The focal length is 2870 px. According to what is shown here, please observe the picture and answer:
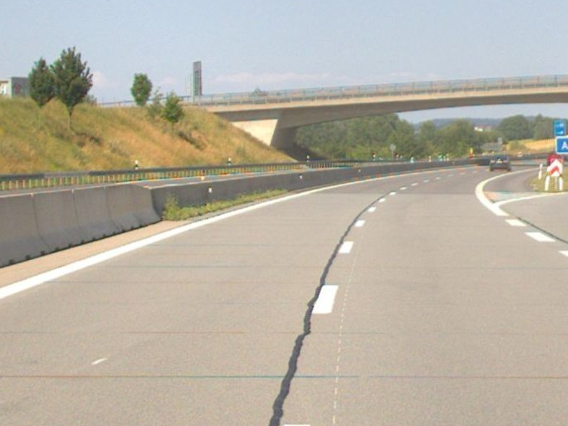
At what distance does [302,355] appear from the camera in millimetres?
21765

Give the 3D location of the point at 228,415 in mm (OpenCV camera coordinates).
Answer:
(-320, 1173, 16777)

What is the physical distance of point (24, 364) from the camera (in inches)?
816

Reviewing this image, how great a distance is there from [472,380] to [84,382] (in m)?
2.59

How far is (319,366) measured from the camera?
20.7 m

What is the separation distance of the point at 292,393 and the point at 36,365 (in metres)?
3.20

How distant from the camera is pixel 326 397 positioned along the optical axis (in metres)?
18.0

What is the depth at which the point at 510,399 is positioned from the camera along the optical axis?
1788 centimetres

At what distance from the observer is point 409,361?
829 inches

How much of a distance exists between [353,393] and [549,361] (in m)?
3.23

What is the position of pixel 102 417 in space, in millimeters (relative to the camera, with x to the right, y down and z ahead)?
(-1044, 1172, 16685)

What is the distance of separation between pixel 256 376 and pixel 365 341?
3.76m

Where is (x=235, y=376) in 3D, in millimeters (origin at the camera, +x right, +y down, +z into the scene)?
(-330, 1097, 19552)

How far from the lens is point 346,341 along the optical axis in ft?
76.6

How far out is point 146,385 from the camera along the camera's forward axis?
19016 millimetres

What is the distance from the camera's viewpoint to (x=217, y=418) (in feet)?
54.2
